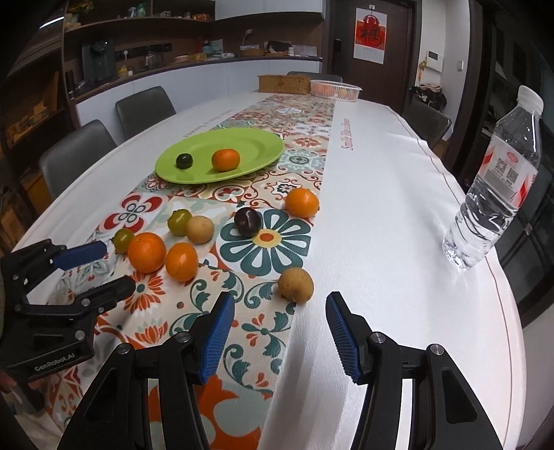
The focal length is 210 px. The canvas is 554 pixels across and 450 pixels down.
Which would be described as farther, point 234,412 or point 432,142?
point 432,142

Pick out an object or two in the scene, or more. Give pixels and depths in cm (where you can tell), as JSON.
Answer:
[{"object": "water bottle", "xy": [499, 183]}, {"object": "dark plum", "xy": [248, 222], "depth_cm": 20.0}, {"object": "green plate", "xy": [249, 142], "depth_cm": 36.7}, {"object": "white basket", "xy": [334, 90], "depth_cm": 78.6}, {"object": "brown round fruit", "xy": [296, 285], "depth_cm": 15.2}, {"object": "wicker box", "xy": [284, 83], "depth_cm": 85.4}]

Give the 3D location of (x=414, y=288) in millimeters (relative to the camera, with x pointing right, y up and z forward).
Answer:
(129, -48, 172)

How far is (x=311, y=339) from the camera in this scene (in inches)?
5.68

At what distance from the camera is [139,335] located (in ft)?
0.443

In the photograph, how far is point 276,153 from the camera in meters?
0.306

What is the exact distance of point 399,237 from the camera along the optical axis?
0.713ft

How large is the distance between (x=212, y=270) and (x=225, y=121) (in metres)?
0.484

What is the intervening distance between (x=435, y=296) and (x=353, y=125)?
1.672 ft

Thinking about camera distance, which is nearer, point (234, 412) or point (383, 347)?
point (383, 347)

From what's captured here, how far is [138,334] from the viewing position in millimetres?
136

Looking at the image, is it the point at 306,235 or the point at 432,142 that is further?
the point at 432,142

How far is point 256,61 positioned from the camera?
4.796ft

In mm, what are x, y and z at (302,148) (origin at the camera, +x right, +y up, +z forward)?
(41, 165, 368)

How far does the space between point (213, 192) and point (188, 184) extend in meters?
0.052

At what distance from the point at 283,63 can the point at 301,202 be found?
6.474 ft

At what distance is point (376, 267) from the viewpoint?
0.190 m

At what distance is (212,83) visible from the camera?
1.427m
